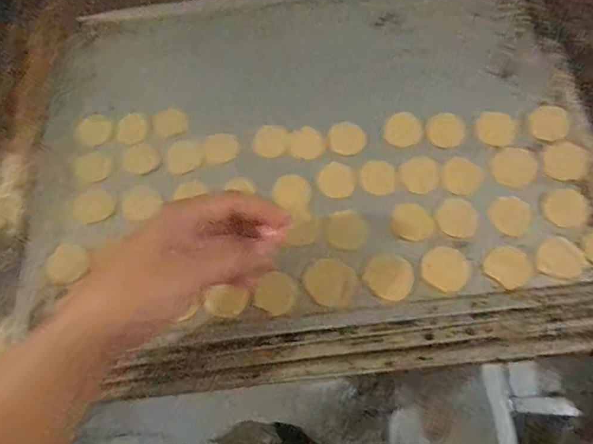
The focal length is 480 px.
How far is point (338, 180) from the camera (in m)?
0.39
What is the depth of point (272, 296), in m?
0.35
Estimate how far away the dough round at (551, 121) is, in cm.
39.6
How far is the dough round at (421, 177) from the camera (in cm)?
38.9
